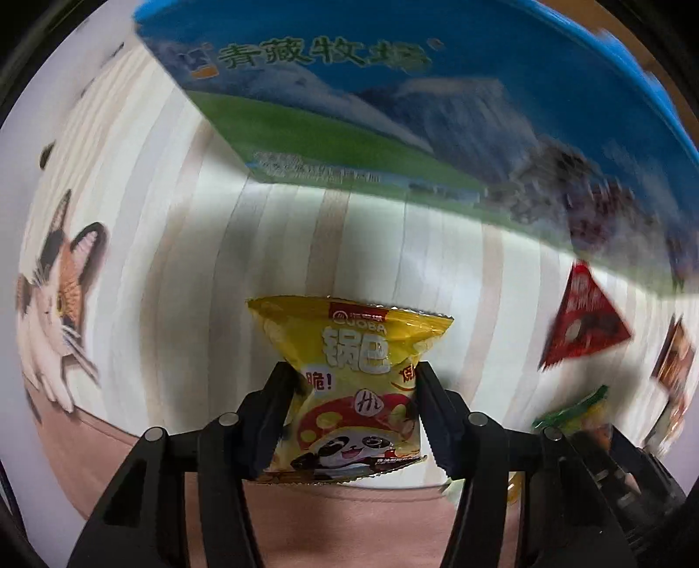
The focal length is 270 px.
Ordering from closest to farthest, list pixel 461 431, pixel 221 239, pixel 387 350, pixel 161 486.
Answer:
pixel 161 486 < pixel 461 431 < pixel 387 350 < pixel 221 239

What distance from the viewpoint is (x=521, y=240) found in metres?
0.121

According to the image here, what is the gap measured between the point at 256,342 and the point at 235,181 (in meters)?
0.080

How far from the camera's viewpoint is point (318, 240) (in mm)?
121

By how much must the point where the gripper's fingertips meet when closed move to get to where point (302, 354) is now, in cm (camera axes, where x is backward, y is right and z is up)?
(3.7, -1.7, 1.4)

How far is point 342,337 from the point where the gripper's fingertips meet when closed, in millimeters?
41

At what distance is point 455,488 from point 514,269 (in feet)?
0.431

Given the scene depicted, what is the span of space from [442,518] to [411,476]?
0.052 meters

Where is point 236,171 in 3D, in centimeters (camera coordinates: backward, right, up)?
(-11.8, -5.8, 6.3)

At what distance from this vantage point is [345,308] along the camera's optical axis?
98mm

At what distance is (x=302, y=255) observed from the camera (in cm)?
12.0

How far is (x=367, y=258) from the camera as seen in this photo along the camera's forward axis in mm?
121

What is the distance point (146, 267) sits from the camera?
0.111m

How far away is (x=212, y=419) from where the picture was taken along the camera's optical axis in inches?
4.51

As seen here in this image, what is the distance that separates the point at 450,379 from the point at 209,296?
0.121 meters

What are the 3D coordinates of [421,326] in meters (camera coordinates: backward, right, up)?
(-0.101, 0.027, -0.012)

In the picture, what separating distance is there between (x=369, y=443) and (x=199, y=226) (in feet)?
0.404

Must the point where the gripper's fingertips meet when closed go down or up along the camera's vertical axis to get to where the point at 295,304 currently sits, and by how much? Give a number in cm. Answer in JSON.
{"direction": "up", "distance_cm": 3.1}

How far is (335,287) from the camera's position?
120 mm

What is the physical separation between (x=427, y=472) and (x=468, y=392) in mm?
52

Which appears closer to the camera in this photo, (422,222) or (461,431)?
(461,431)

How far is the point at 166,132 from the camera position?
0.109 meters

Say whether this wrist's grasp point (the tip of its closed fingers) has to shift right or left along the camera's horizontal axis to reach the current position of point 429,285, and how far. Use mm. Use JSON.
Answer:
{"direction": "right", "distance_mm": 36}

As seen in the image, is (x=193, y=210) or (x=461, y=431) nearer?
(x=461, y=431)

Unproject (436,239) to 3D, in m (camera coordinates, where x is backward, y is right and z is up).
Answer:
(-0.121, 0.041, 0.027)

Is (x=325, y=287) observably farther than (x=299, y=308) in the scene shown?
Yes

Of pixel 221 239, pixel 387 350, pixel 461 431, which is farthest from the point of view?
pixel 221 239
